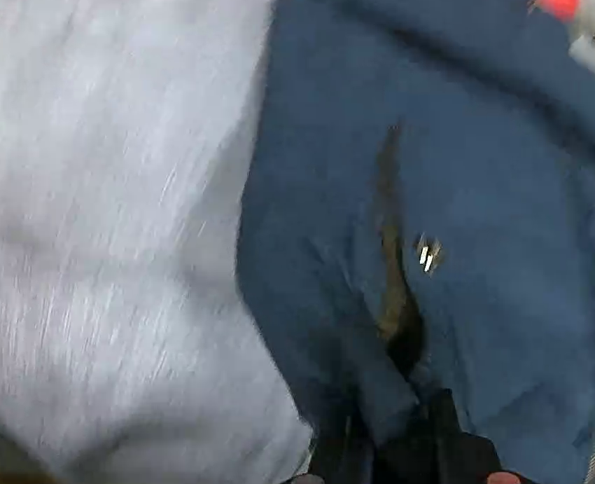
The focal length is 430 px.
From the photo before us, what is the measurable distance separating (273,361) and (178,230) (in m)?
0.066

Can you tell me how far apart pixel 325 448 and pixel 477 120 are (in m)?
0.230

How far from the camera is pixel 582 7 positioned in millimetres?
858

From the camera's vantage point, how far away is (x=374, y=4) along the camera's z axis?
26.8cm

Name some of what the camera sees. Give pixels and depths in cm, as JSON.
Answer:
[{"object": "grey blanket", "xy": [47, 147], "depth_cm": 16.5}, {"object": "navy jacket", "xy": [503, 230], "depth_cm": 21.3}]

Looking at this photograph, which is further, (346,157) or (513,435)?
(346,157)

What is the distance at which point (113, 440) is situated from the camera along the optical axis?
0.136 meters

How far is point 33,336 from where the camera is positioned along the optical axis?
0.443 ft

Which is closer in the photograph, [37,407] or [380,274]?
[37,407]

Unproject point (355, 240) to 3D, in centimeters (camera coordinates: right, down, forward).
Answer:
(2.4, -0.1, 17.9)

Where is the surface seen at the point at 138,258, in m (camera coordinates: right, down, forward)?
(-0.064, 0.005, 0.163)

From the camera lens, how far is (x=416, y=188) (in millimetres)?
207

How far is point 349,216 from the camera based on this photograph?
0.187m

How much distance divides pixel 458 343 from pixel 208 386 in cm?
10.6

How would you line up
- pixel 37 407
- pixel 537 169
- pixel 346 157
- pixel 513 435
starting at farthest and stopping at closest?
pixel 537 169 > pixel 346 157 > pixel 513 435 > pixel 37 407

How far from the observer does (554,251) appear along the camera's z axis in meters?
0.219

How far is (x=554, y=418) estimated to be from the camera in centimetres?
17.0

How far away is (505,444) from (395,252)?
10.0cm
